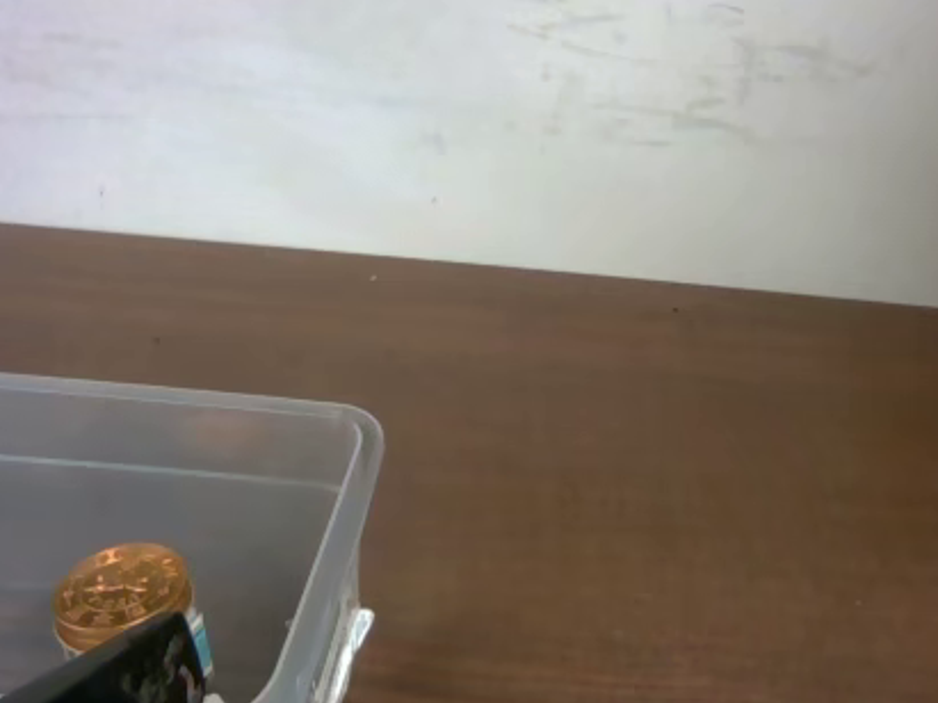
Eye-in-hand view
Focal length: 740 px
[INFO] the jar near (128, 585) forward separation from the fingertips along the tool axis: 12 centimeters
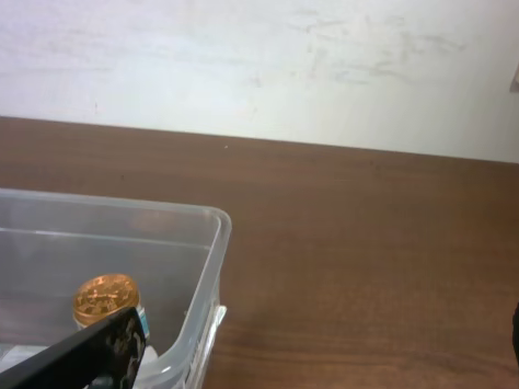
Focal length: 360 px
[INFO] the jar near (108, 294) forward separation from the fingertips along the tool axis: 12 centimeters
